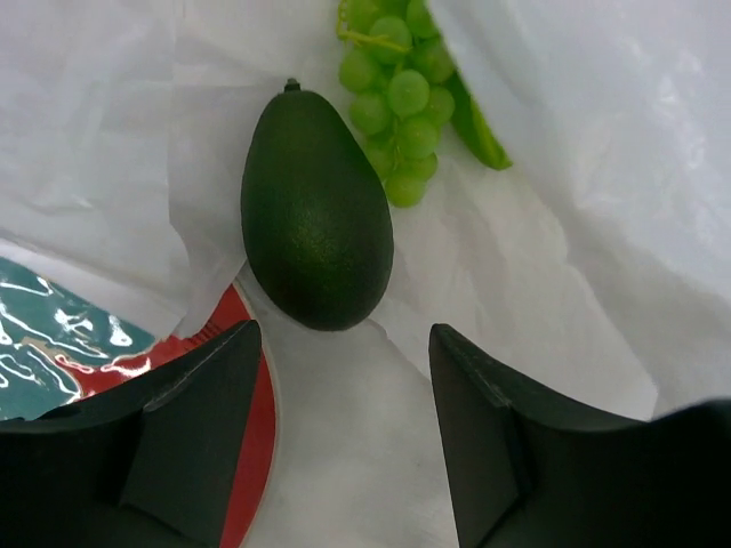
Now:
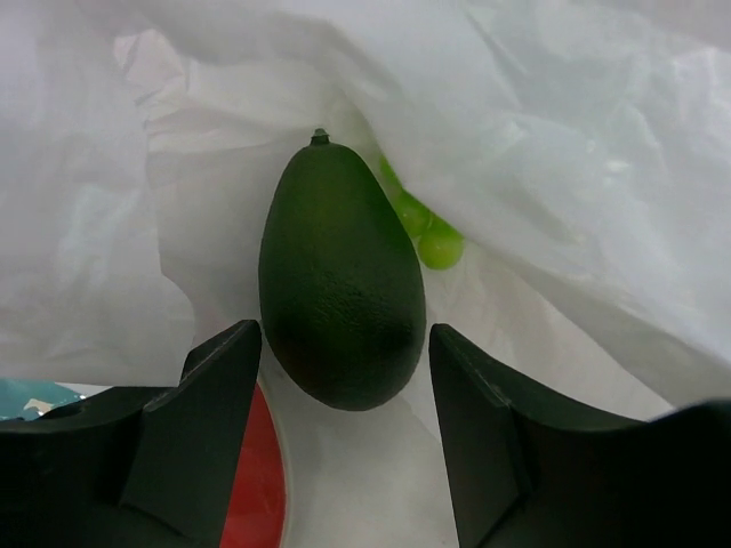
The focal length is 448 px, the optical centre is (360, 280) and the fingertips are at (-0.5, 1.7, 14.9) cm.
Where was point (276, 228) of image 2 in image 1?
[256, 171]
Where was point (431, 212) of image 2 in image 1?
[396, 155]
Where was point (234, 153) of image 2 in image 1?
[214, 93]
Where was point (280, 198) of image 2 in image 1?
[258, 141]
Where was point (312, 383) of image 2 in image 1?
[293, 308]
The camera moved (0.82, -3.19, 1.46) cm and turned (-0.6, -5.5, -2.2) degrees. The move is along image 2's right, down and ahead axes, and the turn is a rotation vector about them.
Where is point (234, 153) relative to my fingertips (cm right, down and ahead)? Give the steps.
Match in image 1: (214, 93)
Lens distortion: small
Corrected for the turn = (214, 93) rotated by (0.6, 5.5, 2.2) degrees = (267, 88)
Shift in y = 88 - 153 = -65 px
Pixels from centre = 88 - 280 = -192 px
Depth = (focal length * move down - pixels from centre * move ahead) / shift = (448 * (-3.19) - (-192) * 1.46) / (-65) = (-1429.12 - (-280.32)) / (-65) = -1148.8 / (-65) = 17.7 cm
Right of the camera = (x - centre x) * depth / focal length = (234 - 360) * 17.7 / 448 = -5.0 cm
Down from the camera = (y - centre y) * depth / focal length = (153 - 280) * 17.7 / 448 = -5.0 cm
From the fingertips = (right, down, depth) - fingertips = (-5.0, -5.0, 17.7) - (-0.5, 1.7, 14.9) = (-4.5, -6.7, 2.8) cm
Between the fingers? no
